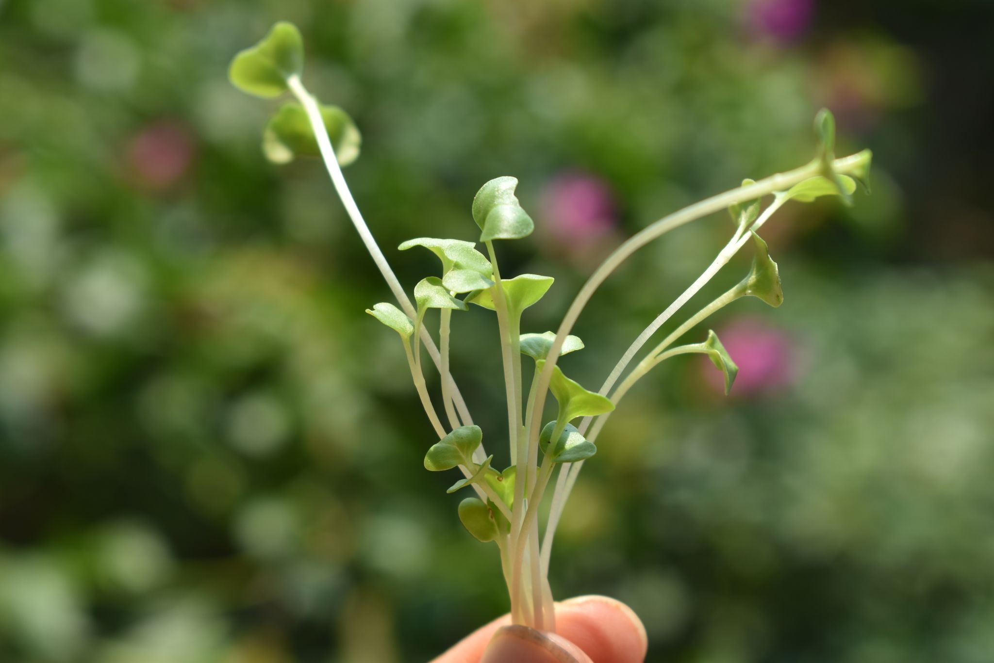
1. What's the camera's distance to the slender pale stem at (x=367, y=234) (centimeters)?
I'd say 22.2 centimeters.
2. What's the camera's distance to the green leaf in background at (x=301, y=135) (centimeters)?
I'd say 25.5 centimeters.
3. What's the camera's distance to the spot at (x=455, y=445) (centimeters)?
I'd say 20.5 centimeters.
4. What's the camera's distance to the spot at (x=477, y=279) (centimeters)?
I'd say 20.4 centimeters.
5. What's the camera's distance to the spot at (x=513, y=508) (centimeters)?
I'd say 21.6 centimeters.
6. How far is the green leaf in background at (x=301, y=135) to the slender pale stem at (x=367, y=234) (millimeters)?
approx 42 millimeters
